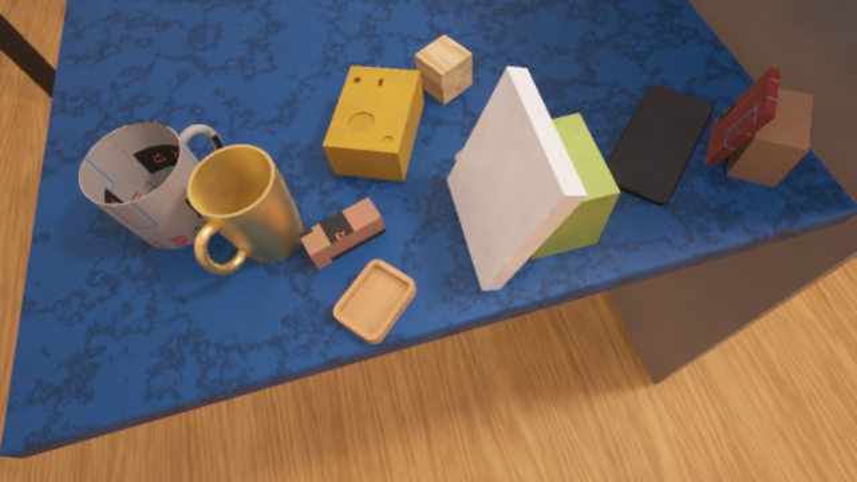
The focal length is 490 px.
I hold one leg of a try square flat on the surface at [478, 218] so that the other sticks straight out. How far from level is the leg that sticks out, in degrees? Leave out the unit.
23
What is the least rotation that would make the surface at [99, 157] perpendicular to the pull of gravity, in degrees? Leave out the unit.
90
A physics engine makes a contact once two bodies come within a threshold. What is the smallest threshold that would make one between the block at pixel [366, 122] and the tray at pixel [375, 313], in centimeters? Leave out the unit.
10.4
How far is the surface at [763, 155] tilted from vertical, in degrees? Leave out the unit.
0
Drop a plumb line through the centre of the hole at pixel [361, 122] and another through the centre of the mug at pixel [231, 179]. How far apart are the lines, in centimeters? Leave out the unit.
14.5
